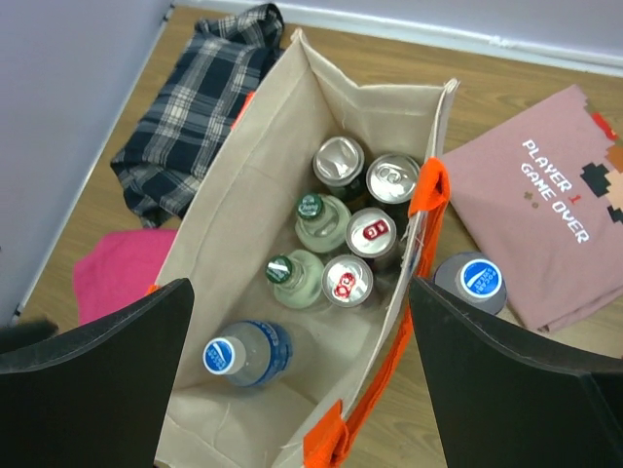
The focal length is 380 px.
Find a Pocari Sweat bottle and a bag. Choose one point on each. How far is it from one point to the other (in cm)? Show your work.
Pocari Sweat bottle: at (254, 353), depth ≈ 34.0 cm
Bag: at (238, 221), depth ≈ 34.7 cm
Gap in the image plane ≈ 11.8 cm
Depth gap = 34.7 − 34.0 = 0.7 cm
Distance = √(gap in the image plane² + depth gap²) = √(11.8² + 0.7²) = 11.8 cm
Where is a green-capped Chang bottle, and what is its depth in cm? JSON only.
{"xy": [295, 273], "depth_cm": 37.0}
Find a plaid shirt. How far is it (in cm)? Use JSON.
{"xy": [161, 166], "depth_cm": 58.9}
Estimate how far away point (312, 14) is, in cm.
63.2
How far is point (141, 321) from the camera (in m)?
0.107
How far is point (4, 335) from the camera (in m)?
0.183
